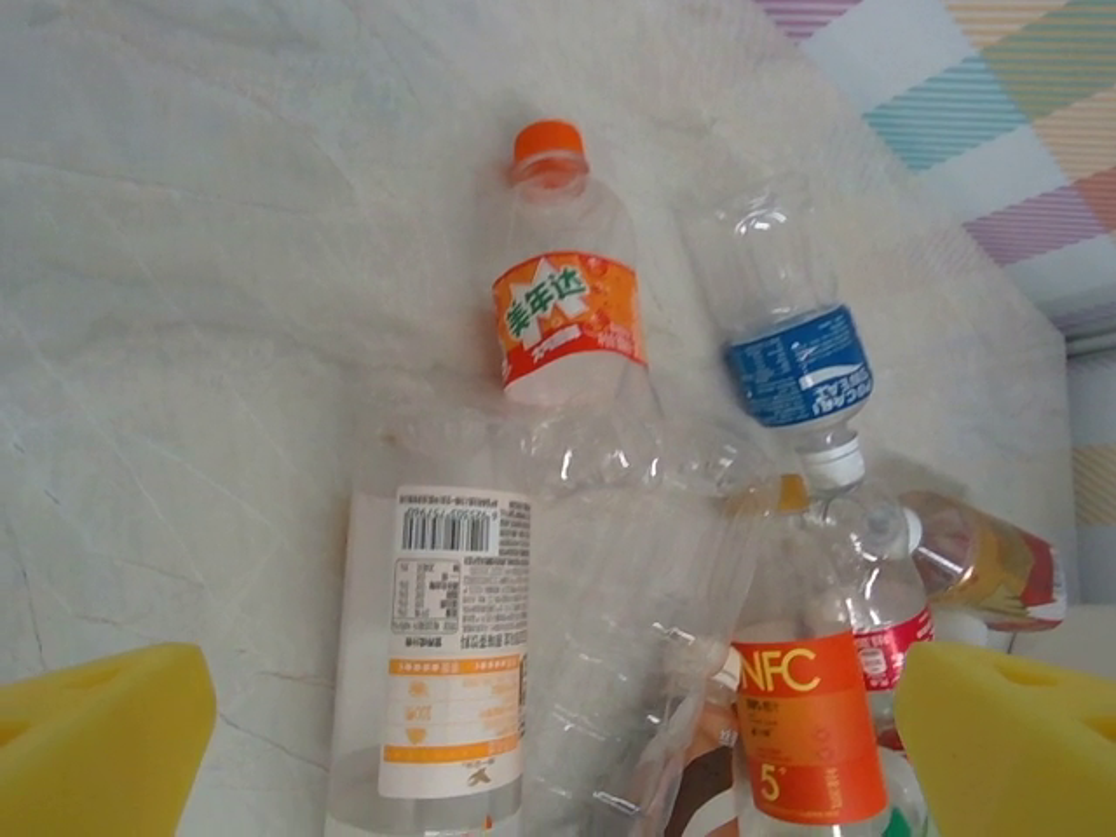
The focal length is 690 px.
<question>Is the claim 'the white barcode-label bottle at pixel column 445, row 646 is nearer the camera than the blue-label bottle at pixel column 794, row 358' true?</question>
<answer>yes</answer>
<question>To narrow the gap between the white barcode-label bottle at pixel column 445, row 646 and the blue-label bottle at pixel column 794, row 358 by nudging only the blue-label bottle at pixel column 794, row 358, which side of the blue-label bottle at pixel column 794, row 358 do you touch, right or left, in the camera's view?</question>
<answer>right</answer>
<question>If x-coordinates increased from the right edge toward the left edge, would the orange-cap bottle at pixel column 562, row 288 have a higher x-coordinate than the blue-label bottle at pixel column 794, row 358?</question>
<answer>yes</answer>
<question>With y growing downward, would a filter keeping objects whose y is smaller than the y of the blue-label bottle at pixel column 794, row 358 keep the orange NFC-label bottle at pixel column 806, row 724?</question>
<answer>no</answer>
